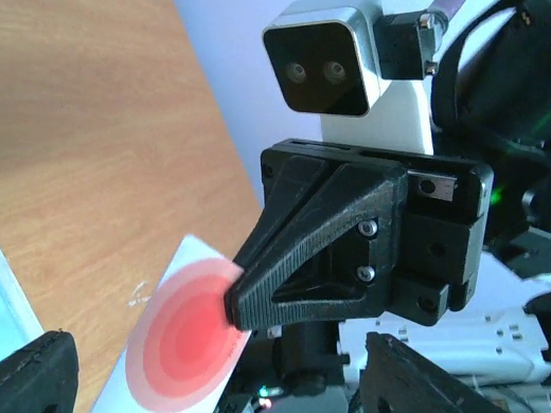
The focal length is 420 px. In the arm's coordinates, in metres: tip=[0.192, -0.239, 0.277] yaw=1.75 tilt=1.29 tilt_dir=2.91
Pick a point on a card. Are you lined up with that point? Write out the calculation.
Card: pixel (154, 407)
Spot straight below the gripper: (104, 378)
Offset right in the image ≈ 0.025 m
Offset up in the image ≈ -0.003 m
Image right, in the arm's axes = (cos(yaw), sin(yaw)) = (cos(1.75), sin(1.75)) = (-0.178, 0.984)
Image up, in the arm's axes = (-sin(yaw), cos(yaw)) = (-0.984, -0.178)
Move = offset right × image right + offset up × image up = 0.025 × (-0.178, 0.984) + (-0.003) × (-0.984, -0.178) = (-0.001, 0.025) m
Target = tip + move = (0.192, -0.239) + (-0.001, 0.025) = (0.191, -0.214) m
Length of the move = √((-0.001)² + 0.025²) = 0.025 m
Lined up (within 0.02 m)? 0.025 ≥ 0.02, so no
